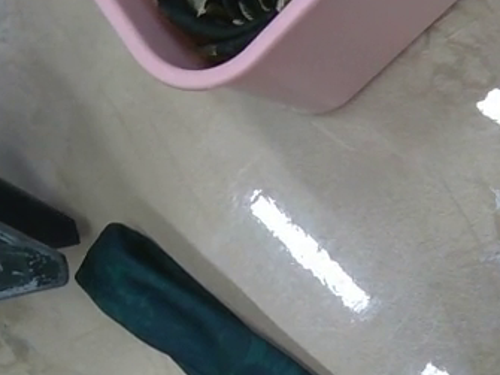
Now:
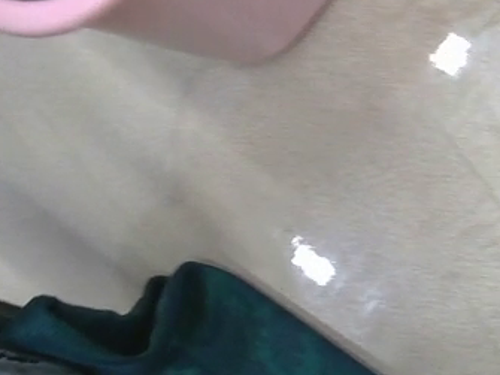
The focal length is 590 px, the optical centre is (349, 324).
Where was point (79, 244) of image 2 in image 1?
[165, 226]
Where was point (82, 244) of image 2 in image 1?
[168, 226]
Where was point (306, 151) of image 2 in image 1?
[343, 181]
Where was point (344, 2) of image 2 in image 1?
[385, 80]
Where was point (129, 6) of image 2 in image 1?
[243, 78]
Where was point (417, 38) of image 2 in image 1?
[433, 112]
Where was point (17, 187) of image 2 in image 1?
[127, 178]
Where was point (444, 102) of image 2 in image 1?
[445, 159]
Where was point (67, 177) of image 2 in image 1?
[166, 176]
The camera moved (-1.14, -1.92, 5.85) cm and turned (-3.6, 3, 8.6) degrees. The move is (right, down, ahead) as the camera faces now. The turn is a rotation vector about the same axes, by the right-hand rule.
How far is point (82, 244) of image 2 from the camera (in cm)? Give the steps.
Same point in image 1: (168, 226)
Lens distortion: small
Corrected for the turn = (168, 226) rotated by (3.6, -3, -8.6) degrees = (116, 217)
Shift in x = 116 - 82 = 34 px
Pixels from centre = 116 - 349 = -233 px
Depth = (focal length · move right - pixels from centre · move ahead) / shift = (590 · (-1.14) - (-233) · 5.85) / 34 = (-672.6 - (-1363.05)) / 34 = 690.45 / 34 = 20.3 cm
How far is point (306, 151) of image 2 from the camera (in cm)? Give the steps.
Same point in image 1: (343, 181)
Lens distortion: small
Corrected for the turn = (343, 181) rotated by (3.6, -3, -8.6) degrees = (287, 146)
Shift in x = 287 - 306 = -19 px
Pixels from centre = 287 - 349 = -62 px
Depth = (focal length · move right - pixels from centre · move ahead) / shift = (590 · (-1.14) - (-62) · 5.85) / (-19) = (-672.6 - (-362.7)) / (-19) = -309.9 / (-19) = 16.3 cm
